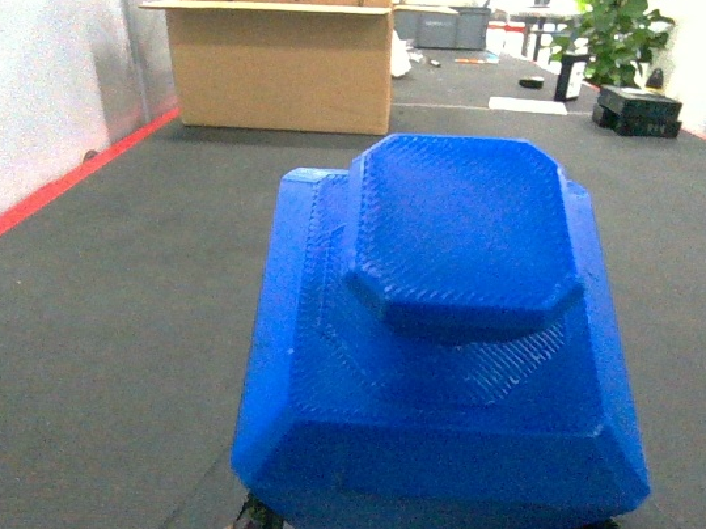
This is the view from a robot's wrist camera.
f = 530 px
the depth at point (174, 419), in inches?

15.8 inches.

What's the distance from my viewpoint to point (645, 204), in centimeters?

85.0 centimeters.

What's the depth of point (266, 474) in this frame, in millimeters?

66 millimeters.

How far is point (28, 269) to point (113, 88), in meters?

0.594 meters.

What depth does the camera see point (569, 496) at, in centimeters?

6.5 centimeters.

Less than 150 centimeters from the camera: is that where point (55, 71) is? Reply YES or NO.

YES.

